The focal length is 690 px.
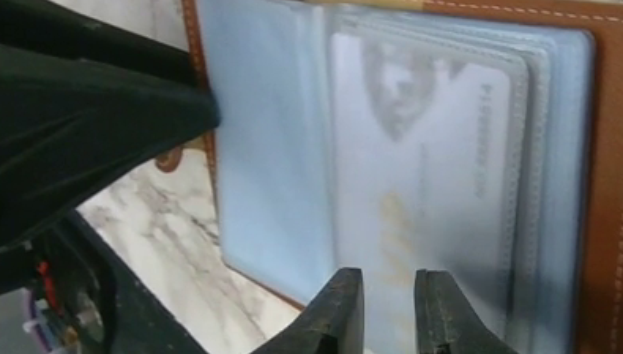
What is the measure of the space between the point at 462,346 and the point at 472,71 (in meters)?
0.068

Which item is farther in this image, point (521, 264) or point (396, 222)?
point (396, 222)

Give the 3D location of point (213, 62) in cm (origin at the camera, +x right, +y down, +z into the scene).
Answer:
(-3.0, -3.6, 22.5)

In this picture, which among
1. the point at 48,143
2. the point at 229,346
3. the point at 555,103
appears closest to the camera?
the point at 555,103

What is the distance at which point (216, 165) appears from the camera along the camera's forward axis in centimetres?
24.0

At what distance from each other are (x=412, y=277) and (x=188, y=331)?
6.91 inches

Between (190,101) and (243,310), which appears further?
(243,310)

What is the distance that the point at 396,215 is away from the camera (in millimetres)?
171

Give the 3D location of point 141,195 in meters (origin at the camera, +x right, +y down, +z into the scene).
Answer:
(-0.074, 0.008, 0.320)

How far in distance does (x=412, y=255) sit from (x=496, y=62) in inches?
2.19

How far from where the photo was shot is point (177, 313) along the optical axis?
12.86 inches

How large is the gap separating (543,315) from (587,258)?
0.057ft

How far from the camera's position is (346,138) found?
0.592ft

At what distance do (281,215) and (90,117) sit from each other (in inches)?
2.41

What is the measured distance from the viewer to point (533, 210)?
13.8cm

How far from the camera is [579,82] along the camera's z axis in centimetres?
12.5

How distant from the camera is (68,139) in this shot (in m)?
0.211

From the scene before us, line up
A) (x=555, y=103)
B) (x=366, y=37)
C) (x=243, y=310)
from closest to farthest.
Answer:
(x=555, y=103) < (x=366, y=37) < (x=243, y=310)

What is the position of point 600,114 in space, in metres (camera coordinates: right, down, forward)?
(0.055, -0.012, 0.125)

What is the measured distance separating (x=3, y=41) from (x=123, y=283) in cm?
18.7

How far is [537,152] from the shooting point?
0.135 meters

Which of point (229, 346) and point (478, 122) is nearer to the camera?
point (478, 122)

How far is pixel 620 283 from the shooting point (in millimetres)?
130
